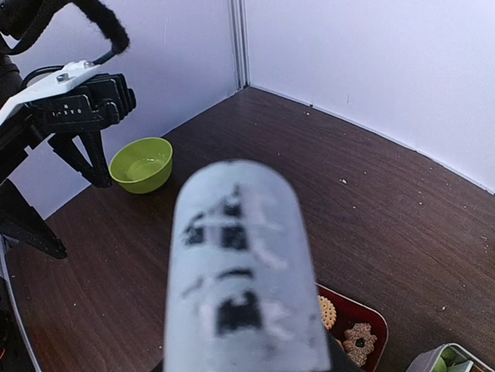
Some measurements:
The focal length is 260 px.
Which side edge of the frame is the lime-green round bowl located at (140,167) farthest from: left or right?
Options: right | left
right
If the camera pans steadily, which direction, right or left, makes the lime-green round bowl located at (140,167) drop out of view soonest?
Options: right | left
right
